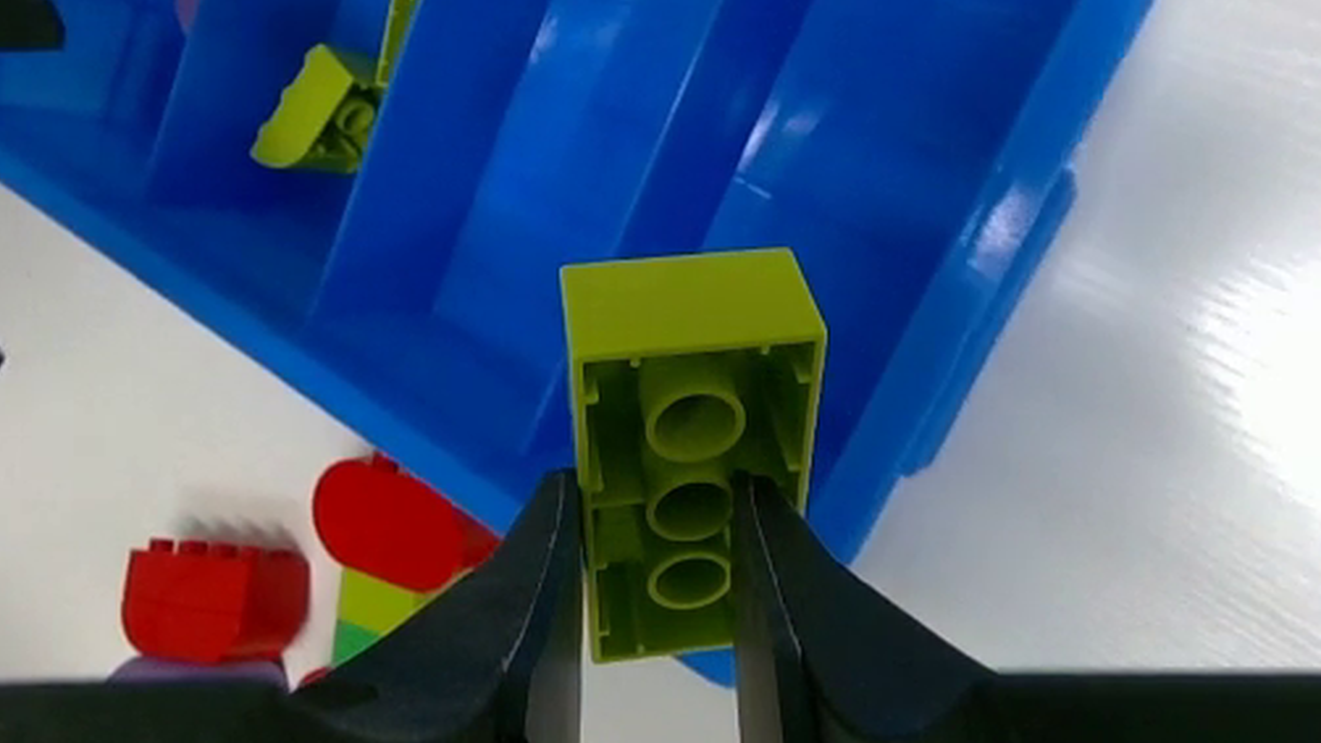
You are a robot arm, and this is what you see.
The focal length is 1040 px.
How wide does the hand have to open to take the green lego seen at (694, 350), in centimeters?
3.0 cm wide.
